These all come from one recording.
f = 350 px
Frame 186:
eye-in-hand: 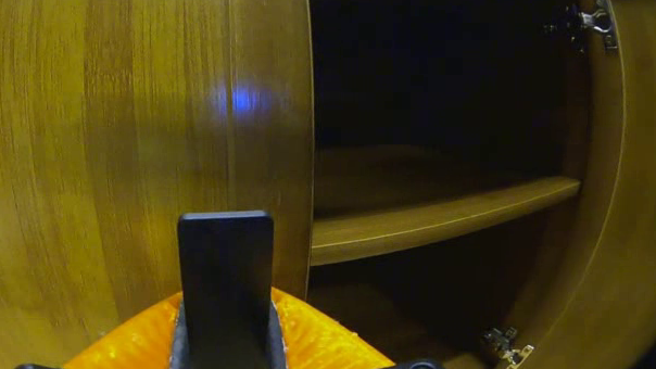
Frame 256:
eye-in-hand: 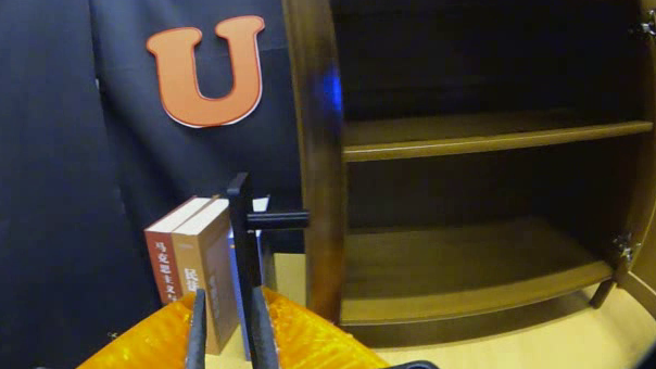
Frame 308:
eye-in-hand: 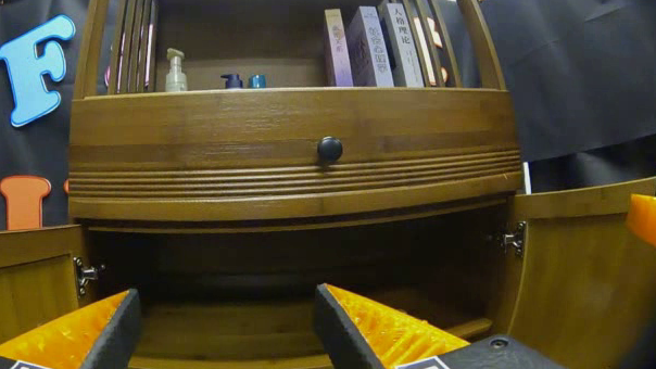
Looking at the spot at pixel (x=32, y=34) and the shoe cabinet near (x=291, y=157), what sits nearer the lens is the shoe cabinet near (x=291, y=157).
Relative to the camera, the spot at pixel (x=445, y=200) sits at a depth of 34.4cm.
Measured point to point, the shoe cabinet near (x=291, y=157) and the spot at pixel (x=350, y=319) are 20.9cm apart.
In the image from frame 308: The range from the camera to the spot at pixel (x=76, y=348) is 7.6cm.
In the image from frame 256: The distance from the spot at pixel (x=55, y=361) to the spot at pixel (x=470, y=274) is 87.8cm.
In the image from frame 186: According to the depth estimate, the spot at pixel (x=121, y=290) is 12.9cm from the camera.
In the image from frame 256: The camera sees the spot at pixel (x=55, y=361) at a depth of 51.4cm.
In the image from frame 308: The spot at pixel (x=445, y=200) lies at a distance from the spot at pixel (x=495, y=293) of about 20.2cm.
